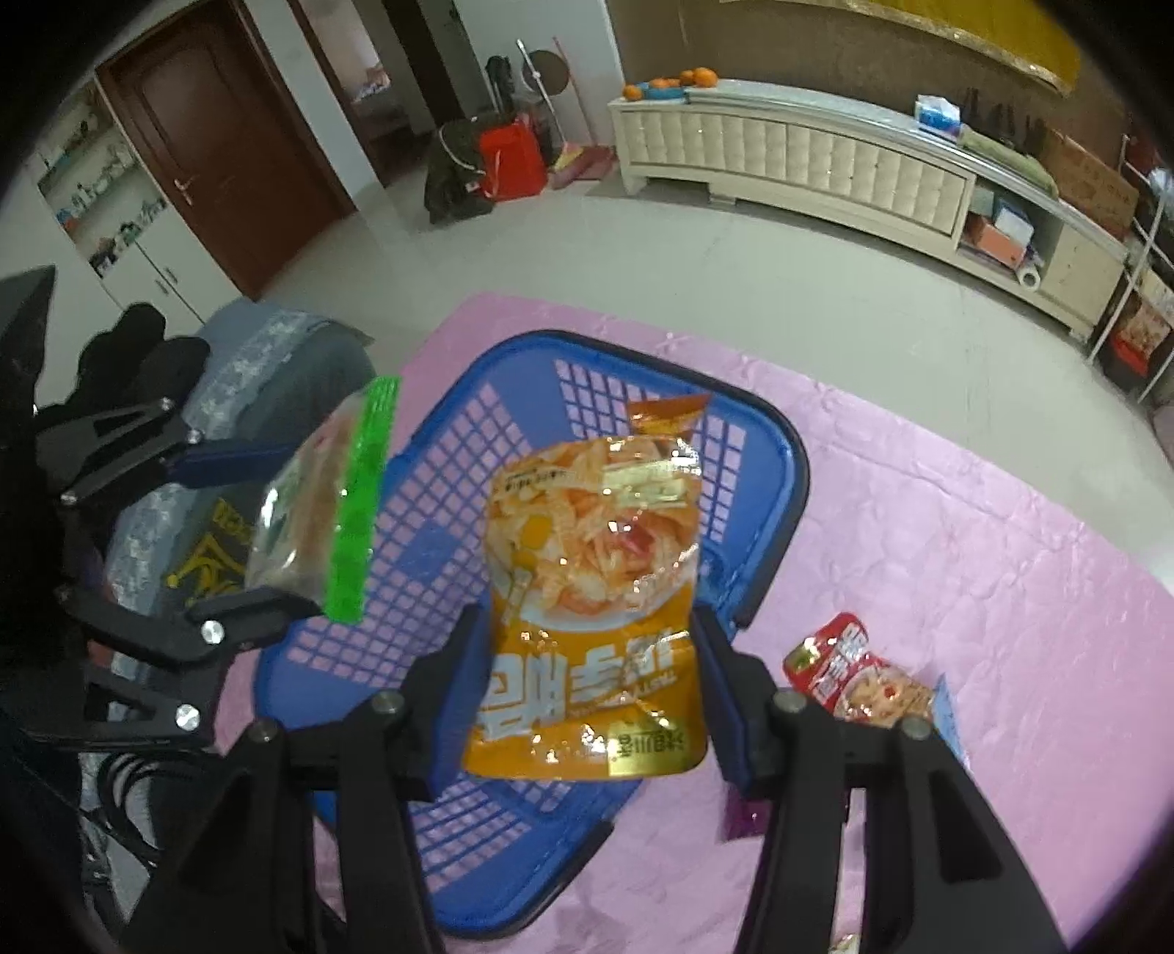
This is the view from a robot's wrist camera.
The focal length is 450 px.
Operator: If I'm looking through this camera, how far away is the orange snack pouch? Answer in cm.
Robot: about 12.1cm
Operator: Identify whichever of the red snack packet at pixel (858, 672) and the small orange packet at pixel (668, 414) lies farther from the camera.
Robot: the red snack packet
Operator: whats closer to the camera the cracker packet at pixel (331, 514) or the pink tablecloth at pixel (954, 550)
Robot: the cracker packet
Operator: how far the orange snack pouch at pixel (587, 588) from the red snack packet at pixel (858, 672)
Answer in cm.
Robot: about 19.3cm
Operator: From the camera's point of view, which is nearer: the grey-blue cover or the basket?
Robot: the basket
